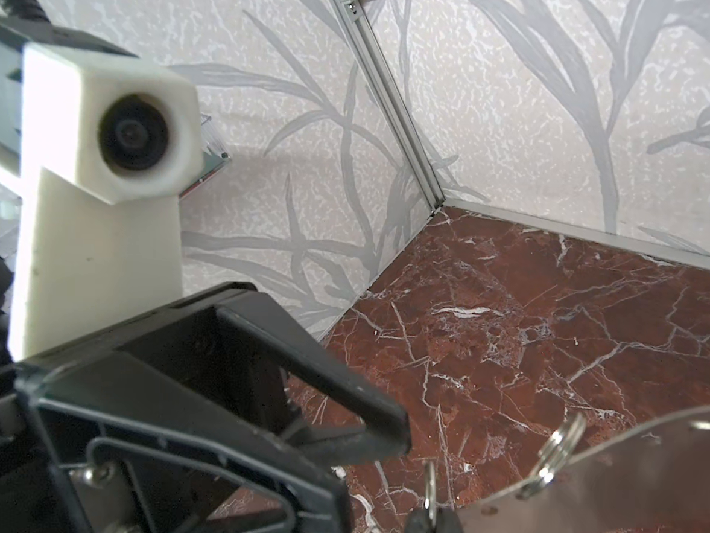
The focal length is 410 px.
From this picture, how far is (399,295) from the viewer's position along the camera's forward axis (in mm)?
724

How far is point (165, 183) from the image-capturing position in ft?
0.44

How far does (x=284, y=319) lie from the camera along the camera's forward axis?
0.501ft

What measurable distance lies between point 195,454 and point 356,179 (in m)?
0.73

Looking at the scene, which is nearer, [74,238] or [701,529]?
[74,238]

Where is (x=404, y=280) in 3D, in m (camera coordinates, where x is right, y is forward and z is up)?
(0.095, 0.746, -0.026)

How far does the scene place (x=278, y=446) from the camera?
0.10 meters

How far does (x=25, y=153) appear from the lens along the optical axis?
0.383ft

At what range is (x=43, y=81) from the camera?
0.11 meters

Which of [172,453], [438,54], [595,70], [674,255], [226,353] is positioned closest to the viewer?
[172,453]

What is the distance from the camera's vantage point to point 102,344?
0.13 metres

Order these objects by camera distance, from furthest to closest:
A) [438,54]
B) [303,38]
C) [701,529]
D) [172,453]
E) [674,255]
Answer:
[303,38] → [438,54] → [674,255] → [701,529] → [172,453]

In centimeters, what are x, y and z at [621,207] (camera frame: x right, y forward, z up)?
(38.9, 54.1, 8.1)

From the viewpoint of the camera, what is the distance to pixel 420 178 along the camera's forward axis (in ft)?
2.85

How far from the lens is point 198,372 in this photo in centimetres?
15.1

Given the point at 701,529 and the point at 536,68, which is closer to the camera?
the point at 701,529

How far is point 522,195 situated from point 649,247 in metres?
0.23

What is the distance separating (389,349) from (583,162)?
0.39 m

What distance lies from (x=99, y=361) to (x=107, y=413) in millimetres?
19

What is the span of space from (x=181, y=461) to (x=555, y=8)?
1.786 feet

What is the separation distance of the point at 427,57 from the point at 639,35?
0.33 meters

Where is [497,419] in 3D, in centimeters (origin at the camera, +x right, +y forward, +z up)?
(17.6, 47.0, -17.8)

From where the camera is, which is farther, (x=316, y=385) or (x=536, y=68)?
(x=536, y=68)
